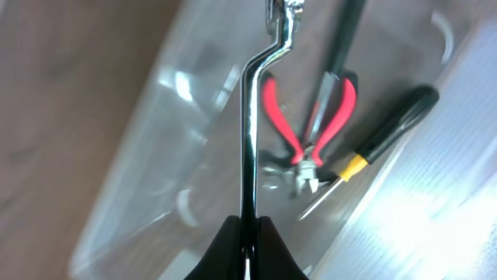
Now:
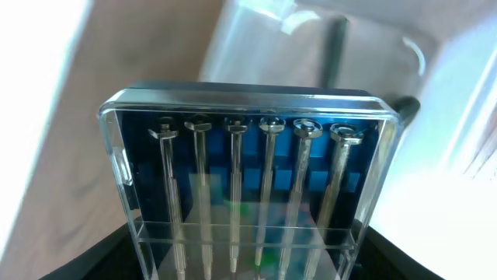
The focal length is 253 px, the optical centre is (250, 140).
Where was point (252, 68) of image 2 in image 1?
[252, 29]
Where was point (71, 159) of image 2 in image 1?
[17, 111]
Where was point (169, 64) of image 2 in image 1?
[151, 10]
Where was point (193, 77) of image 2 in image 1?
hidden
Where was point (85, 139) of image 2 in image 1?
[37, 90]
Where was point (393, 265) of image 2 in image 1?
on the gripper
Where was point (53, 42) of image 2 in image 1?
out of view
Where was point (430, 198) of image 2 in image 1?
[429, 204]
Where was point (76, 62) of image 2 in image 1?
out of view
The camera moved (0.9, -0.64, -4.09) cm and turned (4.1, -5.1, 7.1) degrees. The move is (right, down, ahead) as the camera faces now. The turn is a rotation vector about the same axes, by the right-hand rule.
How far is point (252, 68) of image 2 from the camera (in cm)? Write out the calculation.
Same point in image 1: (252, 29)
Lens distortion: small
With the camera's turn undone = (252, 29) rotated by (-4.1, 5.1, -7.1) degrees = (262, 49)
Parallax in y = 49 - 68 = -19 px
Pixels from centre = 49 - 140 = -91 px
Depth = (focal length × move down - pixels from centre × move ahead) / parallax = (253 × (-0.64) - (-91) × (-4.09)) / (-19) = (-161.92 - 372.19) / (-19) = -534.11 / (-19) = 28.1 cm
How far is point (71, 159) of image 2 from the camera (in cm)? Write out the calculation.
Same point in image 1: (17, 111)
Lens distortion: small
With the camera's turn undone = (17, 111) rotated by (-4.1, 5.1, -7.1) degrees = (55, 156)
Parallax in x = 55 - 71 = -16 px
Pixels from centre = 55 - 250 = -195 px
Depth = (focal length × move right - pixels from centre × move ahead) / parallax = (253 × 0.9 - (-195) × (-4.09)) / (-16) = (227.7 - 797.55) / (-16) = -569.85 / (-16) = 35.6 cm
